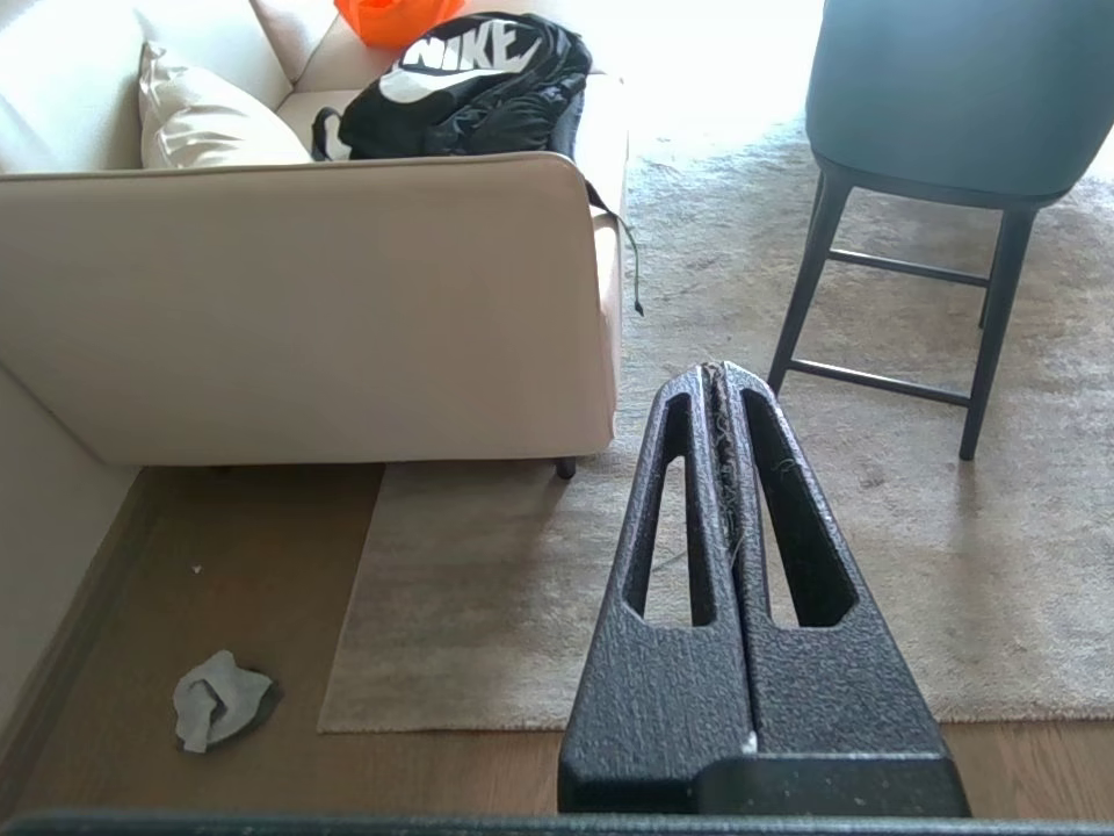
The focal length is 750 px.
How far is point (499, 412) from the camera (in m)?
1.113
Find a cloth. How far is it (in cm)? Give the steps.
Position in the image: (218, 697)
Opposite edges: (200, 664), (238, 734)
Apparent span = sqrt((238 - 200)^2 + (734 - 664)^2) = 80 px
Real span ≈ 11.5 cm
Depth = focal length * real span / apparent span = 750 * 11.5 / 80 = 107.8 cm
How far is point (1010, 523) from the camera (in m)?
1.250
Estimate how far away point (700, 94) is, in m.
2.176
